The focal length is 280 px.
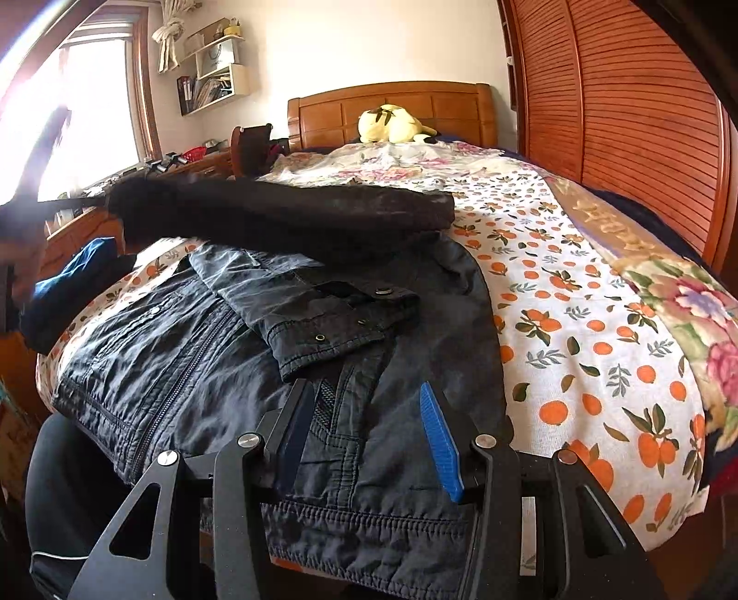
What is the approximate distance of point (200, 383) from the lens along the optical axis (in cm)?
19.8

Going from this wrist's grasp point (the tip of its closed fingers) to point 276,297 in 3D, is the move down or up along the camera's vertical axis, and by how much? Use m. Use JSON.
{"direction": "up", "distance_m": 0.054}

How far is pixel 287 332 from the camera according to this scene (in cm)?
22.2

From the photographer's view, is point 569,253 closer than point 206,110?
Yes

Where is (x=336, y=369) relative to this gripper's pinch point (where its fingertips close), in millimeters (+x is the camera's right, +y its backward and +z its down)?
(-23, -68, 2)

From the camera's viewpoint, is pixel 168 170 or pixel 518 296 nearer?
pixel 518 296

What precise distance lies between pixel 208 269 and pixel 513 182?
2.540ft

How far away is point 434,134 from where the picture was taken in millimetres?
1502

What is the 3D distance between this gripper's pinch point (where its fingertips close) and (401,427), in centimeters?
4.0

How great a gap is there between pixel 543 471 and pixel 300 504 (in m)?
0.124

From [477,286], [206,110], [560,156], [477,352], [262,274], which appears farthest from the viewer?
[206,110]

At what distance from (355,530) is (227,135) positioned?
2.576m

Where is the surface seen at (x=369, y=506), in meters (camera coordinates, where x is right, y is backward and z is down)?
(0.001, -0.122, 0.098)

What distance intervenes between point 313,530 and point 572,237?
0.533 metres

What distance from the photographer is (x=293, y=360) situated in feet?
0.654

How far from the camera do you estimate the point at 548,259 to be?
0.342 m

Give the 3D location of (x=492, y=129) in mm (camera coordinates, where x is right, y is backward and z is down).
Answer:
(830, -1464, -1224)

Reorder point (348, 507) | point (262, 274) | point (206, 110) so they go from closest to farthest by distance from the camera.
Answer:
1. point (348, 507)
2. point (262, 274)
3. point (206, 110)

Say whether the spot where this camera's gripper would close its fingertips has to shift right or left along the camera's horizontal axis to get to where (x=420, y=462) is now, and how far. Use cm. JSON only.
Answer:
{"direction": "right", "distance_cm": 2.7}

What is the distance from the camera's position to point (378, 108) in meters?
1.354

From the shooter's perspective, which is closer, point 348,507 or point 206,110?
point 348,507

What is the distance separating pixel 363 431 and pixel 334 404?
0.028 metres

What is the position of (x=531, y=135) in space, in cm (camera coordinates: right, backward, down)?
(89.9, -114.5, -98.2)

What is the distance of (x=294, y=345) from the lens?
0.210 metres

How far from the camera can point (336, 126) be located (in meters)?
1.621

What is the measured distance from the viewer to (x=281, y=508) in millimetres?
126

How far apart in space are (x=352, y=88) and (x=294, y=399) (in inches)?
82.46
